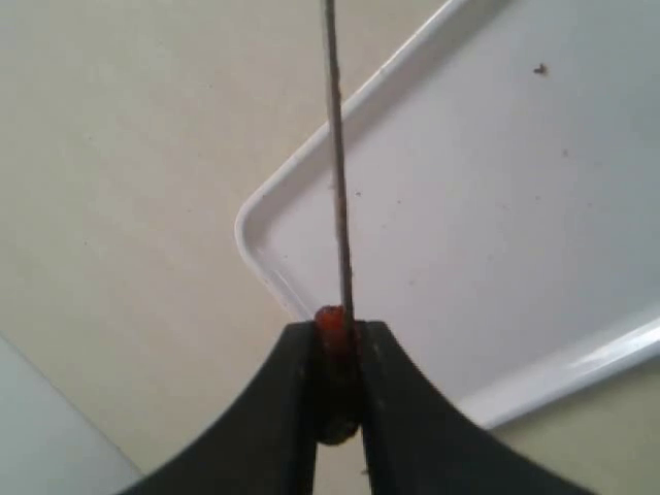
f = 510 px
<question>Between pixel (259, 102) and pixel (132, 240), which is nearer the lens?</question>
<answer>Pixel (259, 102).</answer>
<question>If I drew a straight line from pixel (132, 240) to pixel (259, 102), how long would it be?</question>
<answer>0.151 m.</answer>
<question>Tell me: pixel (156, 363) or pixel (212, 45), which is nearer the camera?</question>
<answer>Pixel (212, 45).</answer>
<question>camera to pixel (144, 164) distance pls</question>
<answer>0.346 m.</answer>
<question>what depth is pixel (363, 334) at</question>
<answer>0.106 m.</answer>
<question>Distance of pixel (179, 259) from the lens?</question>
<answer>0.360 m.</answer>
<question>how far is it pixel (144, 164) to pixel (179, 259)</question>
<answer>0.070 m.</answer>
